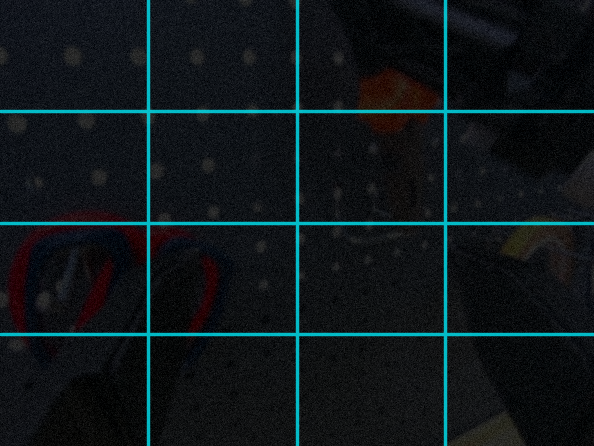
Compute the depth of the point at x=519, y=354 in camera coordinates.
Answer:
73 mm
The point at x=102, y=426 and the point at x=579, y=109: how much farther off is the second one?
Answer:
40 mm
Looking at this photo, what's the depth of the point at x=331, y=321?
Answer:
250 mm
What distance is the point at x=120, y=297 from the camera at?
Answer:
73 mm
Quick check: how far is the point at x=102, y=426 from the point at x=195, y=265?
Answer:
44 mm
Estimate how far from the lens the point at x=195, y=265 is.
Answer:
97 mm
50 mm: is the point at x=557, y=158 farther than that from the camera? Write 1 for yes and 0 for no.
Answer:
1
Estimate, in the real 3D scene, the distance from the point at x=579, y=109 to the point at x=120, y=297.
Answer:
126 mm
